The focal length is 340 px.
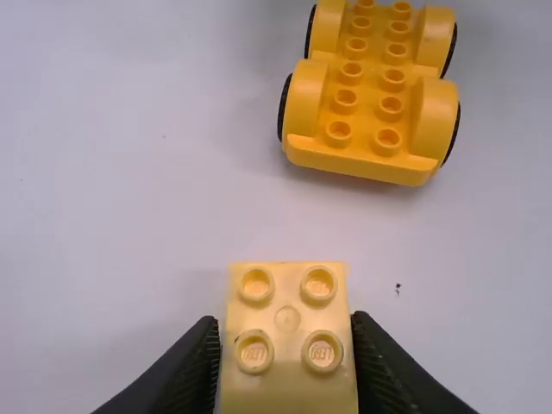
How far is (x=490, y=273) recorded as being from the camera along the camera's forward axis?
113 mm

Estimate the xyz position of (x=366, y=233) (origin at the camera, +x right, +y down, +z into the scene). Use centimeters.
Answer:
(2.9, 0.8, 12.0)

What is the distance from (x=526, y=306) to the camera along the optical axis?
10.7 cm

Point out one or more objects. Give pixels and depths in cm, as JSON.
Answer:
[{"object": "pale yellow two-by-two brick", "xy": [287, 336], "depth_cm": 8.3}]

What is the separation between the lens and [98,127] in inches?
5.75

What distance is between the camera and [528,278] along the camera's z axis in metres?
0.11

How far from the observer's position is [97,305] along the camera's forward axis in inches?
4.23

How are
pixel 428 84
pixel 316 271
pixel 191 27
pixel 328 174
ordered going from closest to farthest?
pixel 316 271 < pixel 428 84 < pixel 328 174 < pixel 191 27

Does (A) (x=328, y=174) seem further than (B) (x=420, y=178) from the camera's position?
Yes

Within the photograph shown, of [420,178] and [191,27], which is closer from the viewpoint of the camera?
[420,178]

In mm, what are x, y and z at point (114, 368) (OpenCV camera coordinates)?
(-50, 47, 98)

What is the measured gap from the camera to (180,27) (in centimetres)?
18.3

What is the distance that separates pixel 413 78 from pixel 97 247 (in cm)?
13.2

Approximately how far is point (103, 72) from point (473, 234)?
7.10 inches

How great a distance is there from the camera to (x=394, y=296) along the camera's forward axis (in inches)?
4.29

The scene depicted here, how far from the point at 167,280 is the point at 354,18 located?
5.09 inches

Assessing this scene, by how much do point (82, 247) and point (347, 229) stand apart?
94 millimetres

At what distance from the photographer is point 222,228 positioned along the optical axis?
0.12 metres
